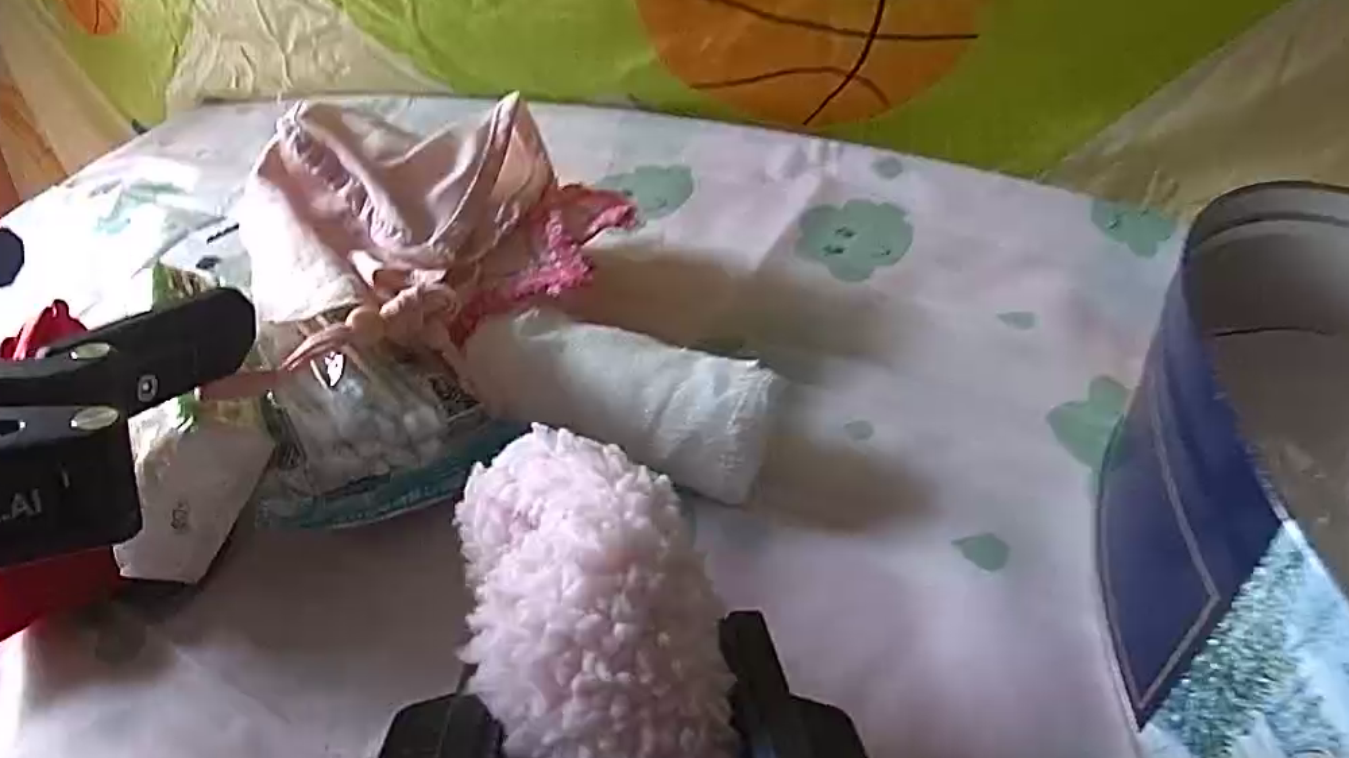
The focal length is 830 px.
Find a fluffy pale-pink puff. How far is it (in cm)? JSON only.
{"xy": [607, 710], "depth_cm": 8.8}
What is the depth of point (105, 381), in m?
0.123
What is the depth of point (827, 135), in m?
0.357
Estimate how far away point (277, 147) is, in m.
0.235
